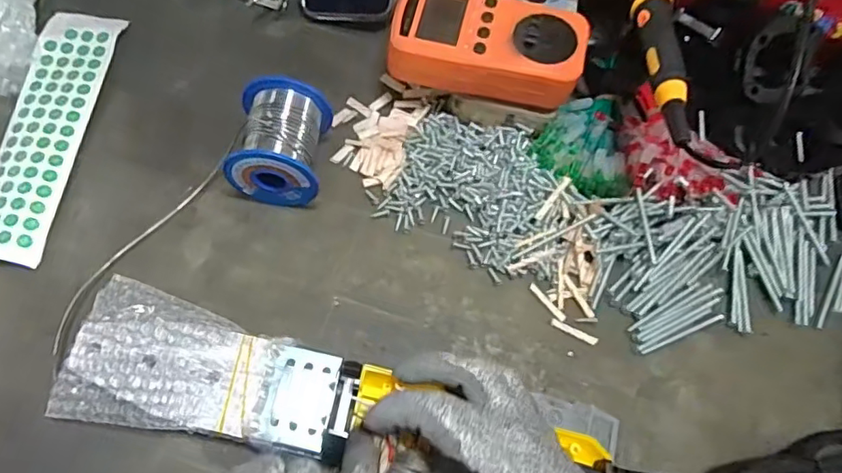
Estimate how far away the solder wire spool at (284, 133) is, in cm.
37.8
